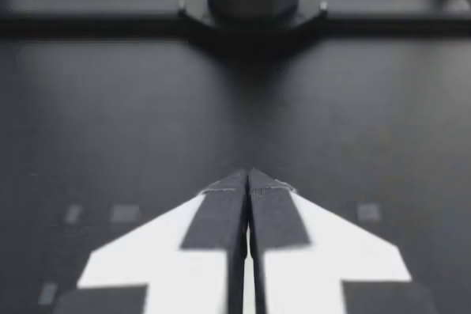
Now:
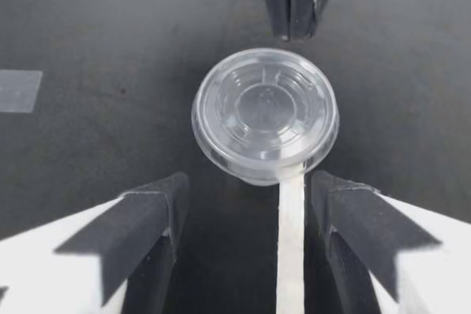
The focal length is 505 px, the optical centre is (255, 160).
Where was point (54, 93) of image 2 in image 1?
[145, 215]
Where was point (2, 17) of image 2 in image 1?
[120, 186]
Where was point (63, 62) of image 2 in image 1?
[148, 203]
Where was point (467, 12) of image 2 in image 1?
[327, 173]
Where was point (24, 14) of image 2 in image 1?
[130, 185]
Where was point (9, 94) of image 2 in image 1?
[126, 217]
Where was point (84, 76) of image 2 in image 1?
[158, 208]
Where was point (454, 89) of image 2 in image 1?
[320, 204]
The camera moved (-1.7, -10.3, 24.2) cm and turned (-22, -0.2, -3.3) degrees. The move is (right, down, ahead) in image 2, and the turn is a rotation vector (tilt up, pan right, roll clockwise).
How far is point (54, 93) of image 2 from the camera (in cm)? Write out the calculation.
Match in image 1: (145, 215)
Lens distortion: small
Without the rotation = (145, 215) rotated by (22, 0.2, 3.3) degrees = (146, 11)
Parallax in x = 146 − 54 = 92 px
Pixels from centre = 146 − 255 = -109 px
Depth = (focal length × move right − pixels from centre × move ahead) ÷ parallax = (505 × (-1.7) − (-109) × 24.2) ÷ 92 = (-858.5 − (-2637.8)) ÷ 92 = 1779.3 ÷ 92 = 19.3 cm
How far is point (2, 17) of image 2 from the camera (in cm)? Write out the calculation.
Match in image 1: (120, 186)
Lens distortion: small
Without the rotation = (120, 186) rotated by (22, 0.2, 3.3) degrees = (118, -23)
Parallax in x = 118 − 2 = 116 px
Pixels from centre = 118 − 255 = -137 px
Depth = (focal length × move right − pixels from centre × move ahead) ÷ parallax = (505 × (-1.7) − (-137) × 24.2) ÷ 116 = (-858.5 − (-3315.4)) ÷ 116 = 2456.9 ÷ 116 = 21.2 cm
